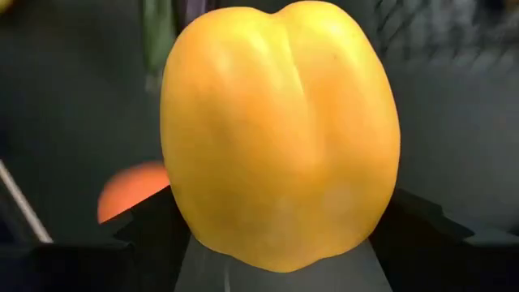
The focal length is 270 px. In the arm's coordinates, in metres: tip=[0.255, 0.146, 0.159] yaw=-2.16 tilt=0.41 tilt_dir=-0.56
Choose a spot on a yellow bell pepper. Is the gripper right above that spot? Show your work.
Yellow bell pepper: pixel (279, 129)
Spot straight below the gripper: (283, 190)
Offset right in the image ≈ -0.005 m
Offset up in the image ≈ 0.021 m
Image right, in the arm's axes = (cos(yaw), sin(yaw)) = (cos(-2.16), sin(-2.16)) = (-0.556, -0.831)
Image up, in the arm's axes = (-sin(yaw), cos(yaw)) = (0.831, -0.556)
Move = offset right · image right + offset up · image up = -0.005 · (-0.556, -0.831) + 0.021 · (0.831, -0.556) = (0.020, -0.008) m
Goal = tip + move = (0.255, 0.146) + (0.020, -0.008) = (0.275, 0.138) m
Length of the move = √(0.020² + (-0.008)²) = 0.022 m
Lined up (within 0.02 m)? 0.022 ≥ 0.02, so no
